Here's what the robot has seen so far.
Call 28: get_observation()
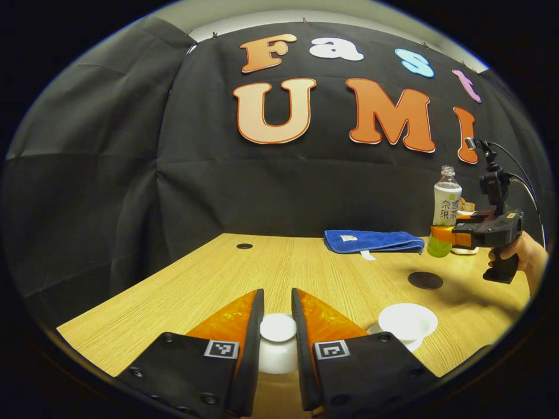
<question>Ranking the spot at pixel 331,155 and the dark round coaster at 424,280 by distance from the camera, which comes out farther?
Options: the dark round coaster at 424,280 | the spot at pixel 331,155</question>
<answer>the spot at pixel 331,155</answer>
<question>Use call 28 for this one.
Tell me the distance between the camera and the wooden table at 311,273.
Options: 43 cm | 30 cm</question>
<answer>43 cm</answer>
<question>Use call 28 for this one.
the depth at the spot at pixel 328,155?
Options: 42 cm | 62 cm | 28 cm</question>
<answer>62 cm</answer>
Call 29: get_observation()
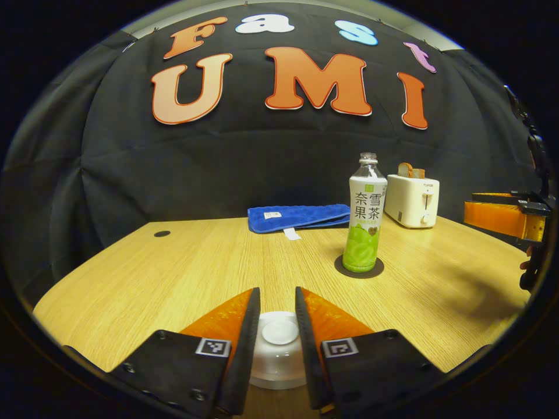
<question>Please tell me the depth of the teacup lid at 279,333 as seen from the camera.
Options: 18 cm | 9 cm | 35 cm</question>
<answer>9 cm</answer>
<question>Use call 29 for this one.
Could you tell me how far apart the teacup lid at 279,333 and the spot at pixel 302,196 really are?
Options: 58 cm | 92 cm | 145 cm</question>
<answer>58 cm</answer>
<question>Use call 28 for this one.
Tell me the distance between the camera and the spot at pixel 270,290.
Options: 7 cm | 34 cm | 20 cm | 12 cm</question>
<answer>34 cm</answer>
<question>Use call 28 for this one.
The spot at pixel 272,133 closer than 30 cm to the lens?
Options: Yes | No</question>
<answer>No</answer>
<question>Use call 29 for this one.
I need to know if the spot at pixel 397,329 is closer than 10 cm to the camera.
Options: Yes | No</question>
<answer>No</answer>
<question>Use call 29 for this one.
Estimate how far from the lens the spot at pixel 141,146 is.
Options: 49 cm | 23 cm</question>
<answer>49 cm</answer>
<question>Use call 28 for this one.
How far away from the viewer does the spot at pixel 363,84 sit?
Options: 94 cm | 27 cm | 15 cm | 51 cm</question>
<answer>51 cm</answer>
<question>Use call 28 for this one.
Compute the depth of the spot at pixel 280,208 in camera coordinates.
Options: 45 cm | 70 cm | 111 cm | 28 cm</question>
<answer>70 cm</answer>
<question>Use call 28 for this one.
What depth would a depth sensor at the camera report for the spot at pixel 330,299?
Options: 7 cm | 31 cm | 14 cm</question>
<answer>31 cm</answer>
